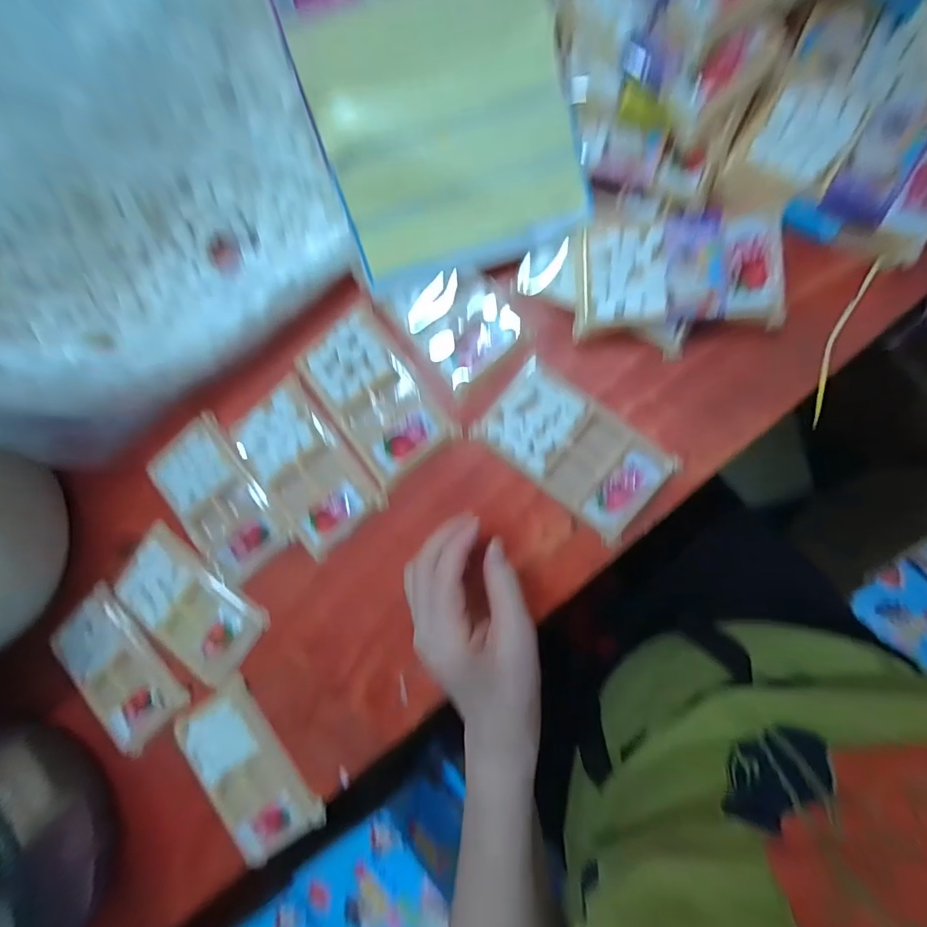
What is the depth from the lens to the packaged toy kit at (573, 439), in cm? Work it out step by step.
Edge pixels: (502, 390), (647, 505)
True span parallel to the image plane ≈ 13.9 cm
Span in pixels = √((647 − 502)² + (505 − 390)²) = 185 px
Focal length ≈ 440 px
Distance = focal length × true span ÷ span in pixels = 440 × 13.9 ÷ 185 = 33.1 cm
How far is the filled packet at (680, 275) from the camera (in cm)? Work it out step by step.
Edge pixels: (576, 278), (785, 273)
True span parallel to the image plane ≈ 14.7 cm
Span in pixels = √((785 − 576)² + (278 − 273)²) = 209 px
Distance = focal length × true span ÷ span in pixels = 440 × 14.7 ÷ 209 = 30.9 cm
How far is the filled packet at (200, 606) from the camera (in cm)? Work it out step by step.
Edge pixels: (129, 558), (244, 659)
True span parallel to the image plane ≈ 13.3 cm
Span in pixels = √((244 − 129)² + (659 − 558)²) = 153 px
Distance = focal length × true span ÷ span in pixels = 440 × 13.3 ÷ 153 = 38.2 cm
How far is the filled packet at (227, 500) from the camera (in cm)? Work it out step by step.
Edge pixels: (176, 437), (263, 567)
True span parallel to the image plane ≈ 13.7 cm
Span in pixels = √((263 − 176)² + (567 − 437)²) = 156 px
Distance = focal length × true span ÷ span in pixels = 440 × 13.7 ÷ 156 = 38.6 cm
